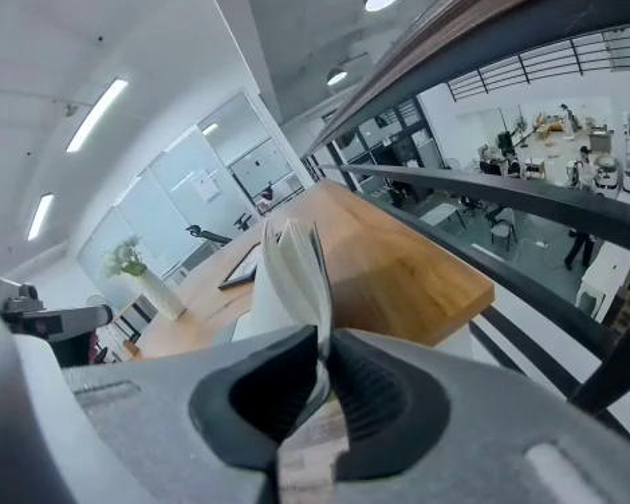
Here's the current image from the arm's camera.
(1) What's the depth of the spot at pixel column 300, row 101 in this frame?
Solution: Roughly 452.5 cm from the viewpoint.
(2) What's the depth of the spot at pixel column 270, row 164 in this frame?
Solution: Roughly 406.7 cm from the viewpoint.
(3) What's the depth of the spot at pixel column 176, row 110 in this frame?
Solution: Roughly 233.5 cm from the viewpoint.
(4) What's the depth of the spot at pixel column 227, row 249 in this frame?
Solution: Roughly 97.4 cm from the viewpoint.
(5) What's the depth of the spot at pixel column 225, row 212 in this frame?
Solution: Roughly 319.7 cm from the viewpoint.
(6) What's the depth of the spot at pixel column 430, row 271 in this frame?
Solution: Roughly 19.9 cm from the viewpoint.
